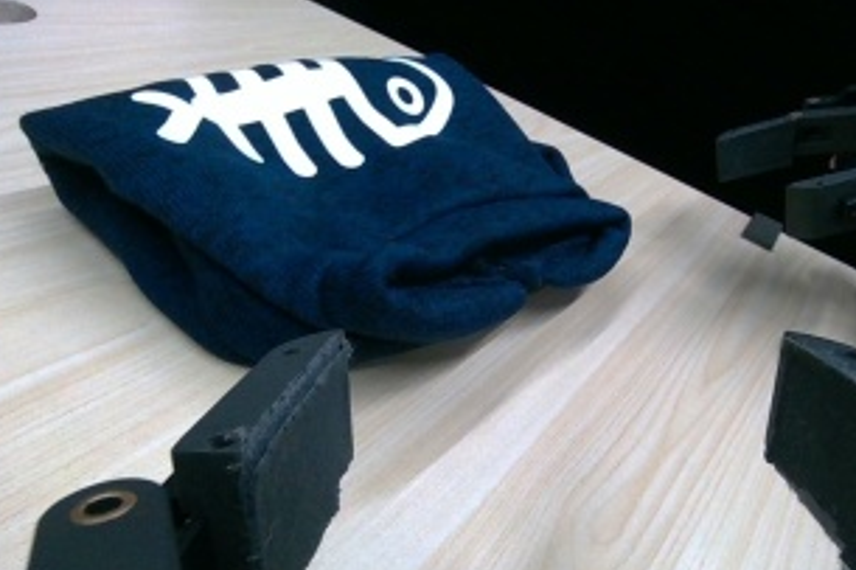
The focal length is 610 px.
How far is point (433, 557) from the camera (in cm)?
16.6
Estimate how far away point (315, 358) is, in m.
0.087
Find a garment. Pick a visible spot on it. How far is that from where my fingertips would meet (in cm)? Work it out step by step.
Where the fingertips would meet: pixel (560, 372), depth ≈ 11.4 cm
Garment: pixel (321, 206), depth ≈ 21.9 cm
Forward = object depth - fingertip depth = 21.9 - 11.4 = 10.5 cm
Right of the fingertips ≈ -7.7 cm
Down from the fingertips ≈ -5.3 cm
Straight-line distance = sqrt(forward^2 + right^2 + down^2) = sqrt(10.5^2 + (-7.7)^2 + (-5.3)^2) = 14.1 cm
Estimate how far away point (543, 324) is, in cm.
25.9
